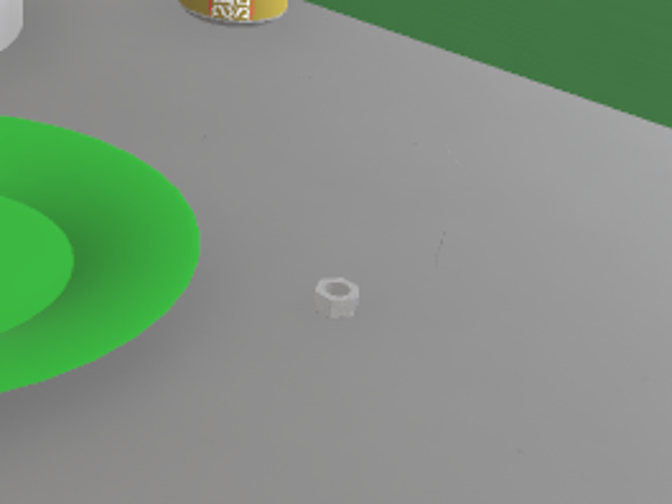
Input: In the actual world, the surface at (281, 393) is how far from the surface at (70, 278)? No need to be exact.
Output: 0.08m.
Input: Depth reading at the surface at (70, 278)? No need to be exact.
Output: 0.41m.
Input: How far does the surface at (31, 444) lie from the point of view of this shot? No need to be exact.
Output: 0.34m.
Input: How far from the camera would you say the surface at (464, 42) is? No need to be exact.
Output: 1.04m.
